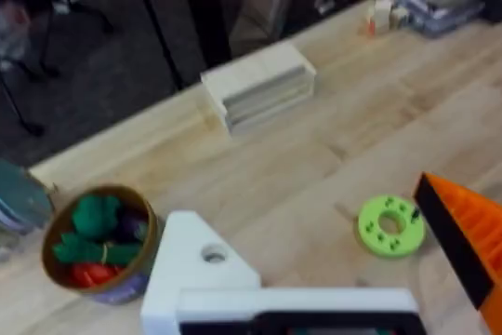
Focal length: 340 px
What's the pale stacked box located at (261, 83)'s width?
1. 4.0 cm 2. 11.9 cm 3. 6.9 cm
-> 2. 11.9 cm
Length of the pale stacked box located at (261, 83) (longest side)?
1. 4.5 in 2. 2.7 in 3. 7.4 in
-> 3. 7.4 in
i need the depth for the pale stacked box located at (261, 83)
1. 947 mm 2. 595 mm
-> 2. 595 mm
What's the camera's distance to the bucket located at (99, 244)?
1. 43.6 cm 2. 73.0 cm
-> 1. 43.6 cm
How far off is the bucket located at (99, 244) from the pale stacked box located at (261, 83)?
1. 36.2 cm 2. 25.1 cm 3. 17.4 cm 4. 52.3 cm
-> 1. 36.2 cm
